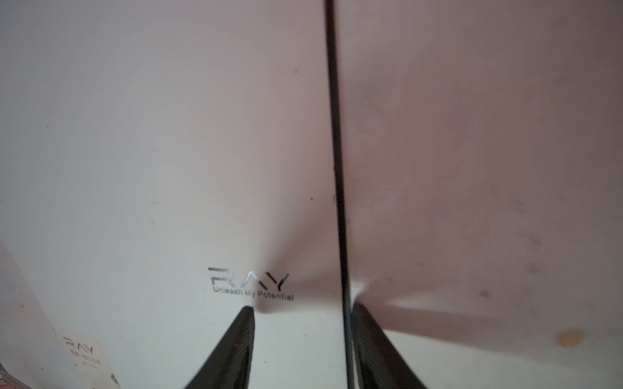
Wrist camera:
The camera is separated from the spot at pixel (42, 199) by 5.4 inches.
Of the spot at pixel (323, 206) and the spot at pixel (189, 269), the more distant from the viewpoint is the spot at pixel (189, 269).
Between the spot at pixel (494, 264) and the spot at pixel (344, 334), the one that lies farther from the camera is the spot at pixel (344, 334).
